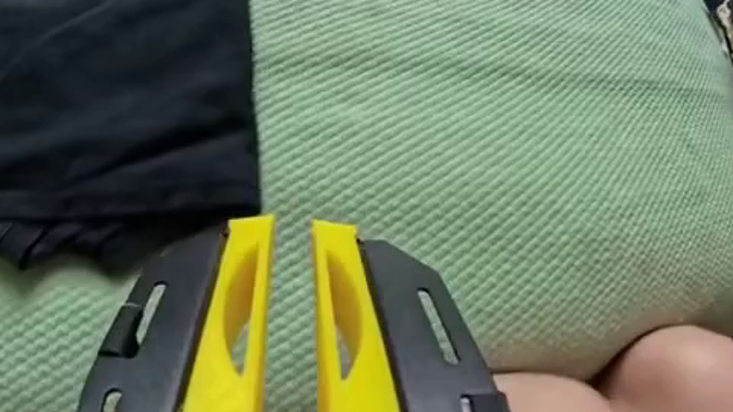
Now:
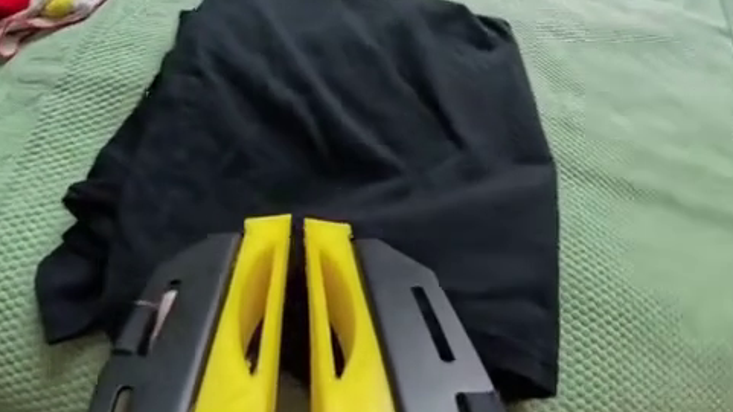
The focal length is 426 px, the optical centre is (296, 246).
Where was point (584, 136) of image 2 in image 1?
[397, 19]
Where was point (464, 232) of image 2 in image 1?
[247, 166]
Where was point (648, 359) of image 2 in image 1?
[500, 261]
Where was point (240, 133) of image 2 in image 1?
out of view
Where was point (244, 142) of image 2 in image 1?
out of view
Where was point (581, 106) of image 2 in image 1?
out of view
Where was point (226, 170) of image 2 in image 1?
out of view
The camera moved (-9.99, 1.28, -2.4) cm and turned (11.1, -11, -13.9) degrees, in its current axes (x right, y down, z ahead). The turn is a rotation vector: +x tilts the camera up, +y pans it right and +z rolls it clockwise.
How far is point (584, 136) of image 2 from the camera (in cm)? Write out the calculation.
In image 1: (397, 19)
Lens distortion: too large to triangulate
Estimated depth ≈ 37.2 cm
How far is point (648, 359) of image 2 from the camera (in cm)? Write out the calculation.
In image 1: (500, 261)
Lens distortion: too large to triangulate
Estimated depth ≈ 27.1 cm
